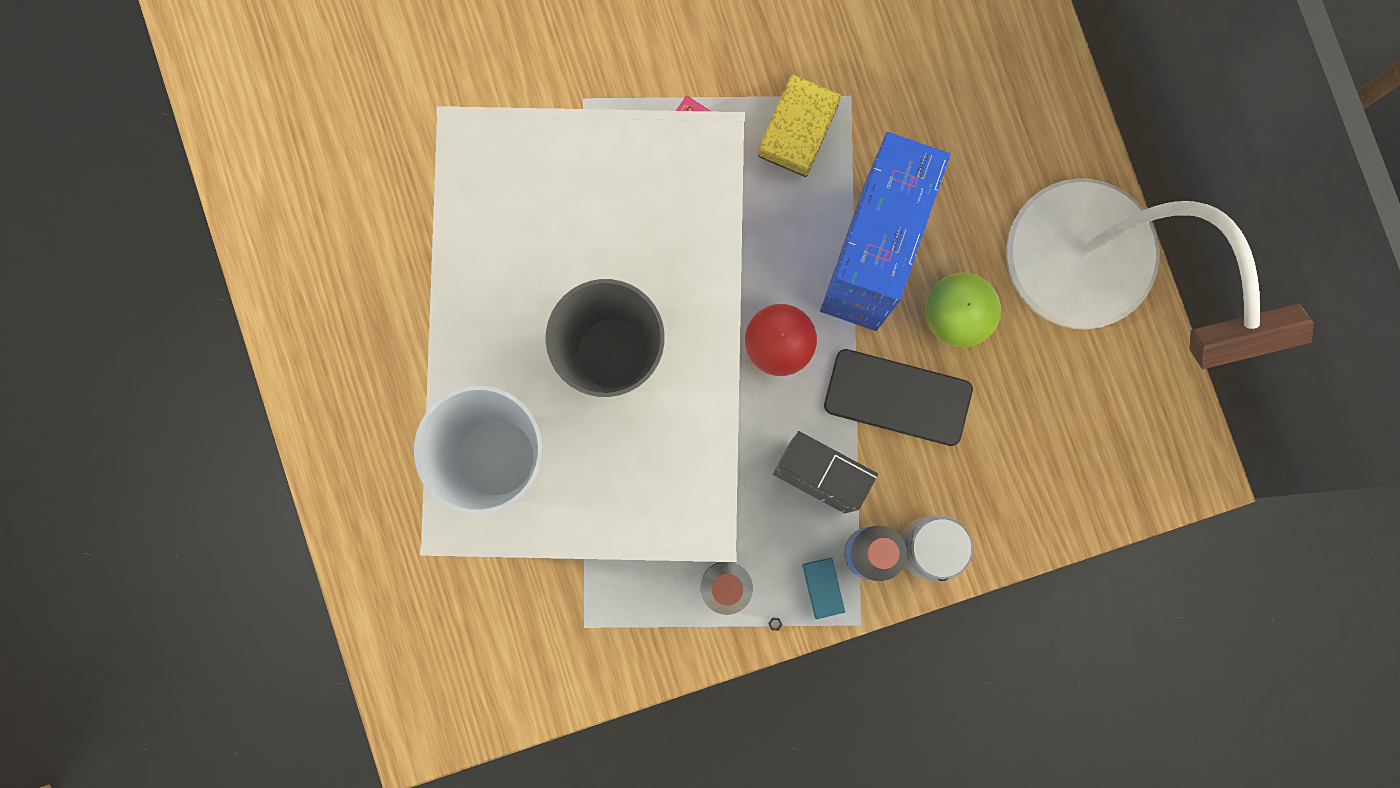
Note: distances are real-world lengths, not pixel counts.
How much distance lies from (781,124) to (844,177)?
0.09 m

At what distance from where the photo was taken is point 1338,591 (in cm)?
245.9

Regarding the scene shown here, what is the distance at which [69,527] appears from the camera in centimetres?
247.7

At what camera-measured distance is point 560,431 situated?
48.44 inches

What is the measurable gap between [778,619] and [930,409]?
27.1 cm

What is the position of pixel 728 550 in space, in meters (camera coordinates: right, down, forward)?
(0.021, 0.117, 1.221)

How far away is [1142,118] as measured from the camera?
183.3cm

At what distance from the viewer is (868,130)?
1.75 metres

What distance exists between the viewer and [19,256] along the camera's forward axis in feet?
8.26

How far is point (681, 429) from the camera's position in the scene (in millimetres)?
1230

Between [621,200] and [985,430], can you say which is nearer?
[621,200]

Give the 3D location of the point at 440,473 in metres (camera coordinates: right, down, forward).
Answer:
(-0.186, 0.057, 1.169)

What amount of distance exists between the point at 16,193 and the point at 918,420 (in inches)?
61.65

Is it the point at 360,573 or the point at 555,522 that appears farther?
the point at 360,573

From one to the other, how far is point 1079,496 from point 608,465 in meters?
0.67

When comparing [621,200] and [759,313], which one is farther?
[759,313]

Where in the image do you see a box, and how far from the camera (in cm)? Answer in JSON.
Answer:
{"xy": [825, 473], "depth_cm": 154.1}

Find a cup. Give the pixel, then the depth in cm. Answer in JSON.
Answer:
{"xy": [478, 449], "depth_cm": 122.5}

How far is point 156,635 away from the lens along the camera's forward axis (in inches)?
96.88
